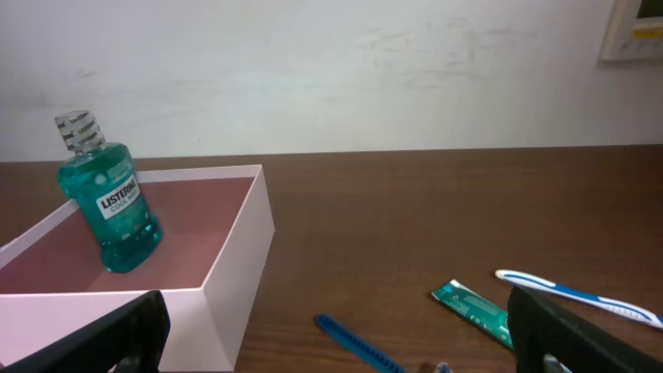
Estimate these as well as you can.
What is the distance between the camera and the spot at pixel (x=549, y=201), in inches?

17.3

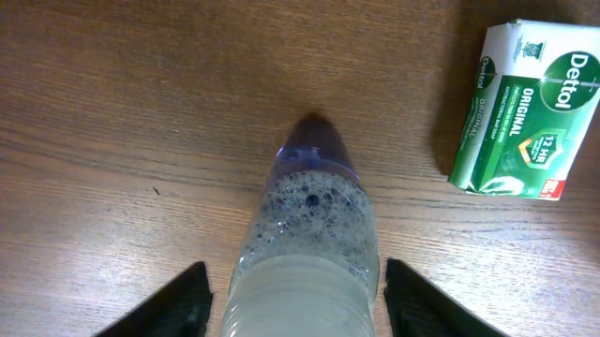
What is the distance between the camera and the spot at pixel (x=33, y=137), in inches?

7.6

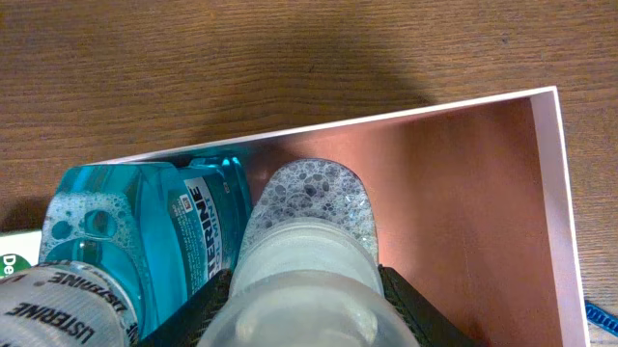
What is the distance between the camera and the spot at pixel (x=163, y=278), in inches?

3.4

